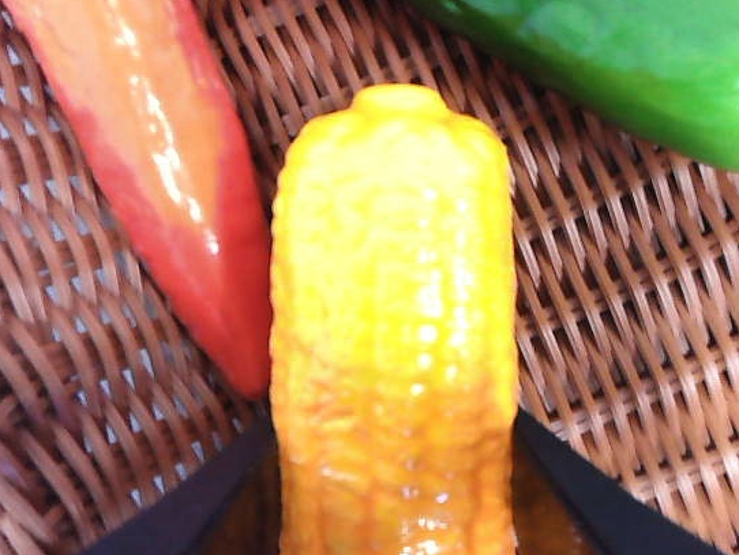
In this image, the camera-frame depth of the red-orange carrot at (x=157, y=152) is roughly 12.3 cm.
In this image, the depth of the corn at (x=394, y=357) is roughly 9.2 cm.
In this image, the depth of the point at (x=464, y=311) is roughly 9.5 cm.
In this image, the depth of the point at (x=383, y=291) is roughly 9.2 cm.
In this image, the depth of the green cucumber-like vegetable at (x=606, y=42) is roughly 10.8 cm.
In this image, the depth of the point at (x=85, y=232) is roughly 13.4 cm.
